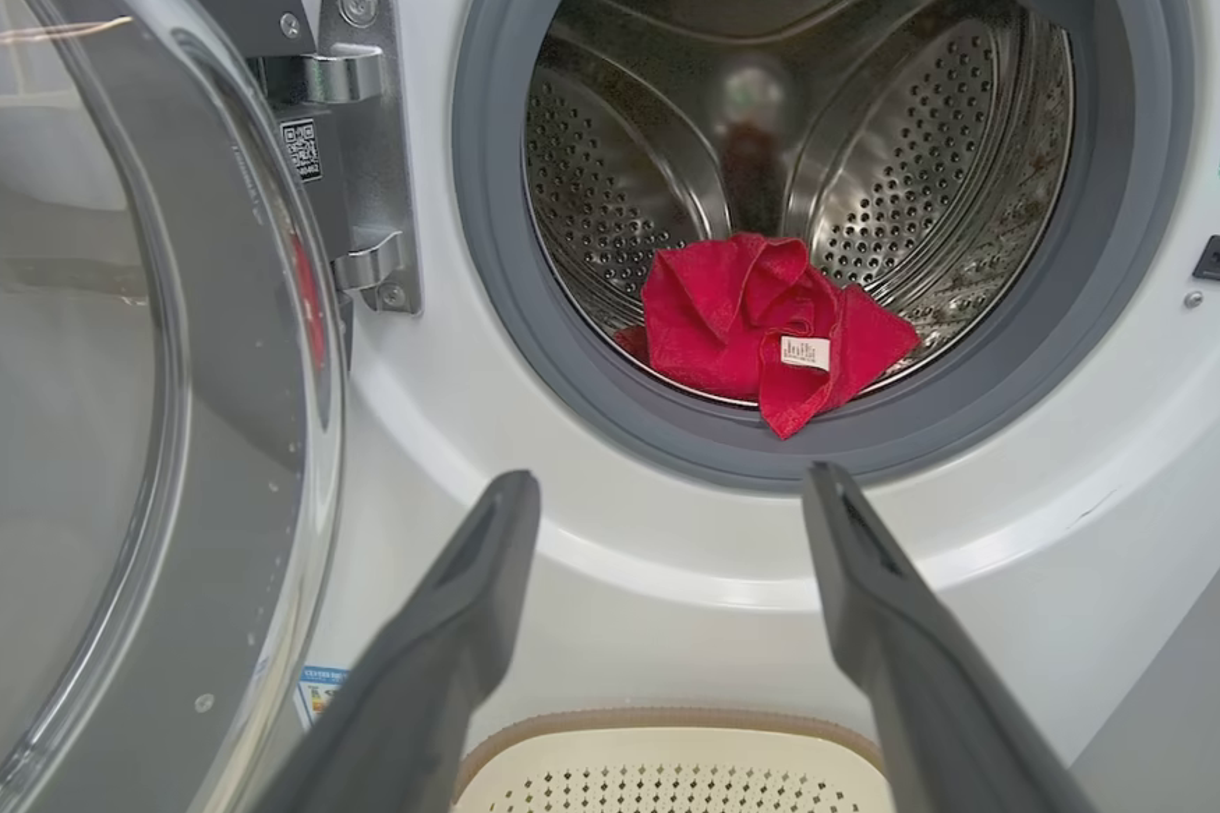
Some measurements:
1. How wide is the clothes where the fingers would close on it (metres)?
0.097 m.
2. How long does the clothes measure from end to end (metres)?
0.155 m.
